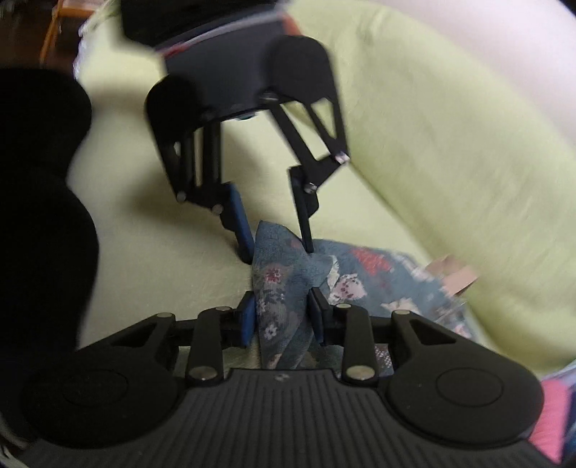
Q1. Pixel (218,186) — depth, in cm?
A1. 13.8cm

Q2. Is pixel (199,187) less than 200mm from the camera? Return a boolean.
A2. true

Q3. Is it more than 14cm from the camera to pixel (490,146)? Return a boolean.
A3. true

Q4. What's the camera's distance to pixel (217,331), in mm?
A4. 78mm

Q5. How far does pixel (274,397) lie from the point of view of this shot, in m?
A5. 0.048m

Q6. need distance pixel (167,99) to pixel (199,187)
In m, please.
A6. 0.050m

